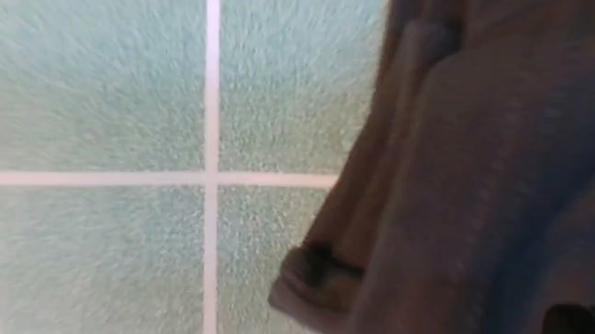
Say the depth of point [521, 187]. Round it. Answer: around 15 cm
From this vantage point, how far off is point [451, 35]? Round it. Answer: around 16 cm
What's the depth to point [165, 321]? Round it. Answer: around 19 cm
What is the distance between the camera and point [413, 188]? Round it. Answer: around 16 cm
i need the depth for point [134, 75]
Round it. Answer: around 17 cm
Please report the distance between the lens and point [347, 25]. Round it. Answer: around 17 cm
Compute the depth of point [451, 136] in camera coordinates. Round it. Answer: around 15 cm
